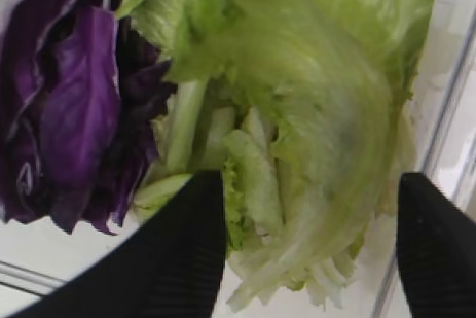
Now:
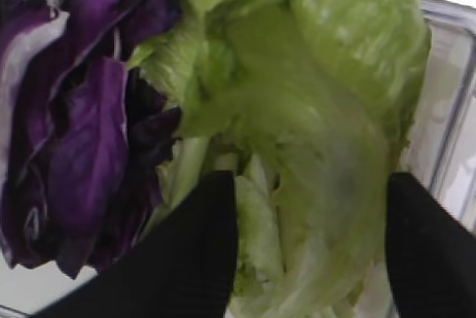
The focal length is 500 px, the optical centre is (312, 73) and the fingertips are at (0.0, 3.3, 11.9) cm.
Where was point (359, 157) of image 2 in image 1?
[361, 107]
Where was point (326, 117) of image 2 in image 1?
[325, 67]
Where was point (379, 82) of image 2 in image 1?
[382, 24]
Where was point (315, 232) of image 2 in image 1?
[314, 184]
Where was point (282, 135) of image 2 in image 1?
[279, 86]
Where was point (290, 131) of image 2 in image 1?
[288, 81]
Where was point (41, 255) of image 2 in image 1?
[35, 211]
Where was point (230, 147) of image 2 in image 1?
[227, 102]
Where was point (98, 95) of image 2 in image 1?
[87, 46]
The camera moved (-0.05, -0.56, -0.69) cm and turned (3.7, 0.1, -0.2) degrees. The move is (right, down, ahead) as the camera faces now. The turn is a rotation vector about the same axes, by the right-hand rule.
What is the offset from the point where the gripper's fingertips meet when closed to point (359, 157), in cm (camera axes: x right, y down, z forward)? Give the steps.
In image 1: (361, 107)
Lens distortion: small
Corrected for the turn = (361, 107) rotated by (-3.7, -0.1, 0.2) degrees = (360, 140)
Parallax in y = 140 - 157 = -17 px
Pixels from centre = 140 - 73 = 67 px
Depth = (focal length × move down - pixels from centre × move ahead) / parallax = (500 × (-0.56) - 67 × (-0.69)) / (-17) = (-280 - (-46.23)) / (-17) = -233.77 / (-17) = 13.8 cm
Right of the camera = (x - centre x) × depth / focal length = (359 - 312) × 13.8 / 500 = 1.3 cm
Down from the camera = (y - centre y) × depth / focal length = (157 - 73) × 13.8 / 500 = 2.3 cm
From the fingertips = (right, down, depth) - fingertips = (1.3, 2.3, 13.8) - (0.0, 3.3, 11.9) = (1.3, -1.0, 1.9) cm
Between the fingers? no
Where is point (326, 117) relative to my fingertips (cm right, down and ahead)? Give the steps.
In image 1: (325, 67)
Lens distortion: small
Corrected for the turn = (325, 67) rotated by (-3.7, -0.1, 0.2) degrees = (324, 99)
Parallax in y = 99 - 117 = -18 px
Pixels from centre = 99 - 73 = 26 px
Depth = (focal length × move down - pixels from centre × move ahead) / parallax = (500 × (-0.56) - 26 × (-0.69)) / (-18) = (-280 - (-17.94)) / (-18) = -262.06 / (-18) = 14.6 cm
Right of the camera = (x - centre x) × depth / focal length = (326 - 312) × 14.6 / 500 = 0.4 cm
Down from the camera = (y - centre y) × depth / focal length = (117 - 73) × 14.6 / 500 = 1.3 cm
From the fingertips = (right, down, depth) - fingertips = (0.4, 1.3, 14.6) - (0.0, 3.3, 11.9) = (0.4, -2.0, 2.7) cm
Between the fingers? no
